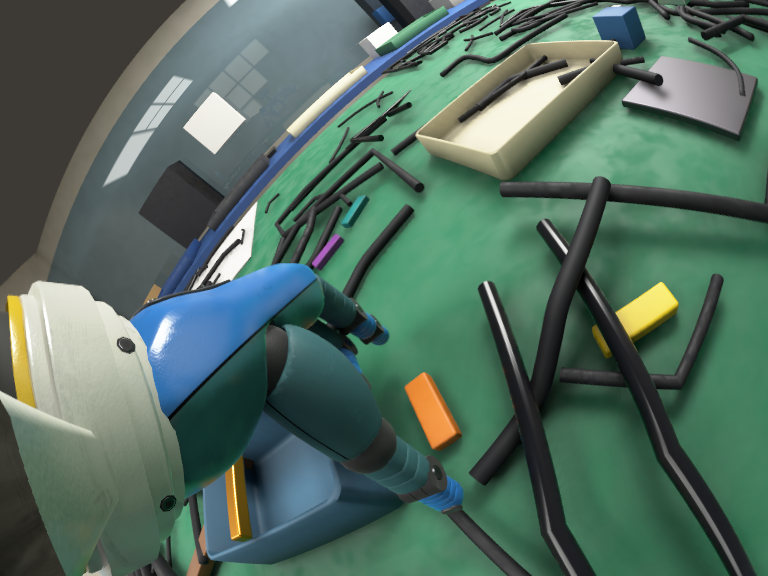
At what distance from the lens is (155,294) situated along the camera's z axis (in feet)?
7.16

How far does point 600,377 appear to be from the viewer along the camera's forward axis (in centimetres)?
11.9

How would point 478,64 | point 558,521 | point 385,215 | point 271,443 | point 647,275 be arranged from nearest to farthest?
point 558,521
point 647,275
point 271,443
point 385,215
point 478,64

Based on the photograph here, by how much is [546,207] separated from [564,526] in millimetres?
208

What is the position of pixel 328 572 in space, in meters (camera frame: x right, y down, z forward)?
(-0.039, 0.199, 0.152)

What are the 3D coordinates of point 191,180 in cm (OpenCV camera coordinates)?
(-149.1, -83.3, 200.9)

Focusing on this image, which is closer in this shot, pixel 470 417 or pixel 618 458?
pixel 618 458

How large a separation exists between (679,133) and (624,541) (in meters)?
0.28

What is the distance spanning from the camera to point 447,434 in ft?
0.52

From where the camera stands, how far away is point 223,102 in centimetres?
166.2

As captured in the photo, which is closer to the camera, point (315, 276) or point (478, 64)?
point (315, 276)

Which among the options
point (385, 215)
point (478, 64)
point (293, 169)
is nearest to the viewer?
point (385, 215)

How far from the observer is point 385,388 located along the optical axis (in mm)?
220

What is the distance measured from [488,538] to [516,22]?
830 mm

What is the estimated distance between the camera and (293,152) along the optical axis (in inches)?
62.63

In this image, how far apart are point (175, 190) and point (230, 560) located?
2461 millimetres

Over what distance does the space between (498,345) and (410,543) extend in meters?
0.13

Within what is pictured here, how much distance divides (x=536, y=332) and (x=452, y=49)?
833 millimetres

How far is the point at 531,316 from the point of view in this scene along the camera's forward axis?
0.18m

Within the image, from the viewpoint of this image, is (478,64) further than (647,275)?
Yes

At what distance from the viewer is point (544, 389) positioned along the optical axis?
0.14 meters

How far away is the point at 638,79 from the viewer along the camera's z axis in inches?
7.13

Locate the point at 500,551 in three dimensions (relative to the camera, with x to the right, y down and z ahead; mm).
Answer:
(53, 120, 100)
